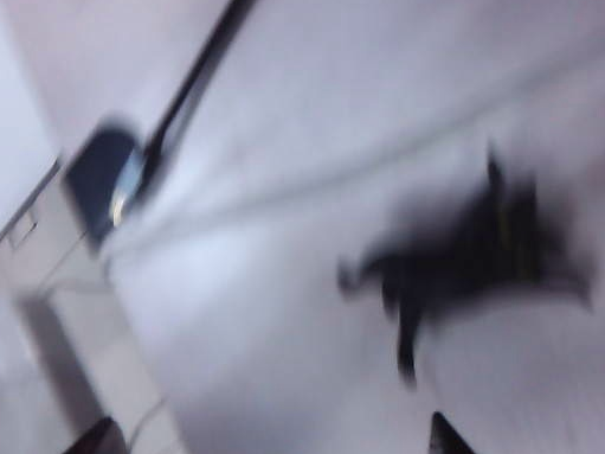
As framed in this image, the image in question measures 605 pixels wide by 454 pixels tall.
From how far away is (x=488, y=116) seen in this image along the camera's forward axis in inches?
5.73

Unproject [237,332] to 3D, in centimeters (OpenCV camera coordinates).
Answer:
(-2.4, 3.9, 20.4)

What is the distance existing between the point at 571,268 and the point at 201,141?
0.139 m

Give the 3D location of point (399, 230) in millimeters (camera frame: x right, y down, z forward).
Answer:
(30, 1, 163)

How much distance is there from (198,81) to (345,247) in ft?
0.300

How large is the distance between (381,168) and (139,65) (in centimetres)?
12.6

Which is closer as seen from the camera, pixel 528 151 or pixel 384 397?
pixel 528 151

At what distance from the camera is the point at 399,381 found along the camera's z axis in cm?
16.5

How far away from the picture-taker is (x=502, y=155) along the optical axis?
0.144m

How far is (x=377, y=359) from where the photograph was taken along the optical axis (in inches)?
6.65

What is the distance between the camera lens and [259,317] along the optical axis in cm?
19.7

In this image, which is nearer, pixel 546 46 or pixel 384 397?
pixel 546 46

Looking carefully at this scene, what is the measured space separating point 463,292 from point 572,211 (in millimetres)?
35

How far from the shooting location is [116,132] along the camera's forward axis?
0.242 m

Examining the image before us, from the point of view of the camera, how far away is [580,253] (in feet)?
0.438

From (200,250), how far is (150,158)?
4.8 centimetres

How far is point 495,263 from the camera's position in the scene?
0.143 meters

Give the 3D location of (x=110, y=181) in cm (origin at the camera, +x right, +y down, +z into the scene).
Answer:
(-8.5, -2.0, 24.3)

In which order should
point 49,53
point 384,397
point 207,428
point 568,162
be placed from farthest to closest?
point 49,53, point 207,428, point 384,397, point 568,162

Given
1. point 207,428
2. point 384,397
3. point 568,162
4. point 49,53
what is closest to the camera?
point 568,162

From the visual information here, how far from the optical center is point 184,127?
218mm

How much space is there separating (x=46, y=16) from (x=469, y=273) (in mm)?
245

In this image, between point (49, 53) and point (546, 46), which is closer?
point (546, 46)
